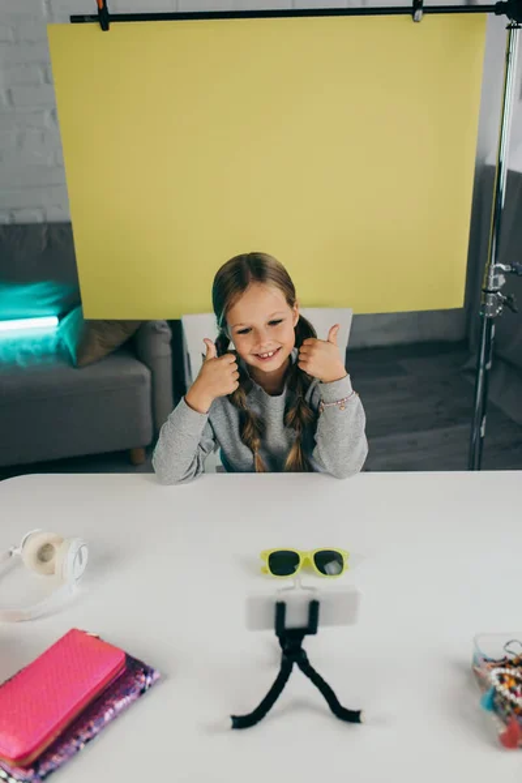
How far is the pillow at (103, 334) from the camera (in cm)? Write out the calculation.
Endpoints: (57, 328), (138, 327)
True size ≈ 27.5 cm
Size in the image = √((138 - 57)² + (328 - 327)²) = 81 px
Focal length ≈ 710 px
Distance = focal length × true size / size in the image = 710 × 27.5 / 81 = 241.0 cm
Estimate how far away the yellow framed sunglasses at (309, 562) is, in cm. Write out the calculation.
Endpoints: (262, 563), (347, 563)
True size ≈ 11.9 cm
Size in the image = 347 - 262 = 85 px
Distance = focal length × true size / size in the image = 710 × 11.9 / 85 = 99.4 cm
